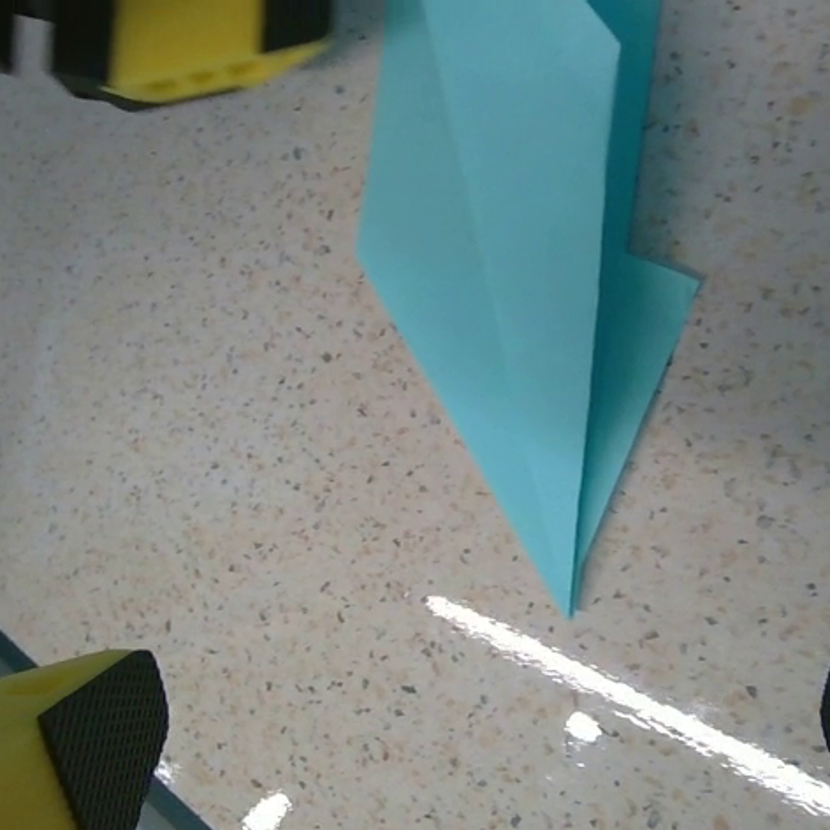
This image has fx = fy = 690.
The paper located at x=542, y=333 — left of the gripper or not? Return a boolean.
False
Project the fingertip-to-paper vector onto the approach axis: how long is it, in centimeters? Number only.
10.1
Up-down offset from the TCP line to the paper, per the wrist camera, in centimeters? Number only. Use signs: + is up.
1.6
